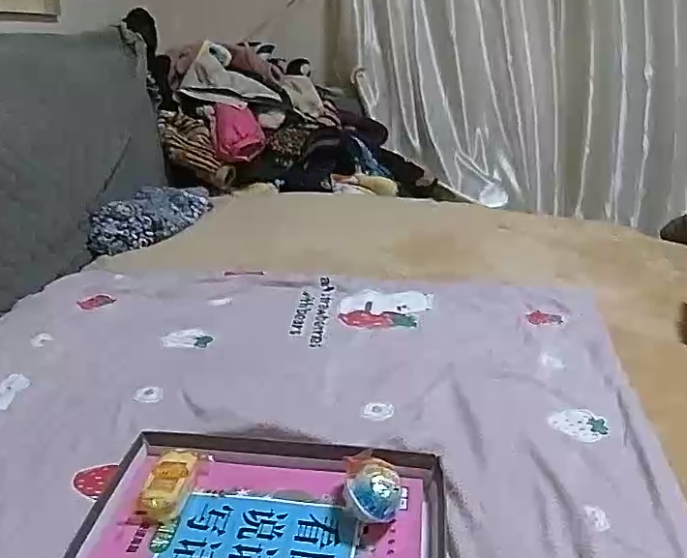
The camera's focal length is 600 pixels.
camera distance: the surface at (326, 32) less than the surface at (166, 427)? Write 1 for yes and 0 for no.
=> 0
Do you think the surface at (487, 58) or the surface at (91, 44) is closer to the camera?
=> surface at (91, 44)
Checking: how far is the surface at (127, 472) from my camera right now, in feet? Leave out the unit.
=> 1.7
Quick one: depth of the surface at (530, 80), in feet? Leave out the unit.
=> 8.2
